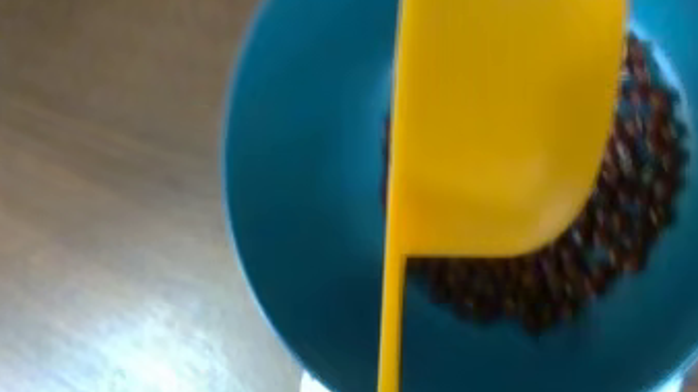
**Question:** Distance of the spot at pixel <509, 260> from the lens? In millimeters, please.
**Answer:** 239 mm.

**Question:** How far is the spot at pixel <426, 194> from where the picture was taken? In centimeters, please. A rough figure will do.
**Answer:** 9 cm.

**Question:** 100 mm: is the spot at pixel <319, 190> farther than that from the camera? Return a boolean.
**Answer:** True

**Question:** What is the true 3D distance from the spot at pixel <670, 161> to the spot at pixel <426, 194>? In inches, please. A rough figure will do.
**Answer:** 6 in.

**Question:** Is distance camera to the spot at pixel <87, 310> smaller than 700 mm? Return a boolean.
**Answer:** True

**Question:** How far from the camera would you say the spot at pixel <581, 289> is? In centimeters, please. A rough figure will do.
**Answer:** 22 cm.

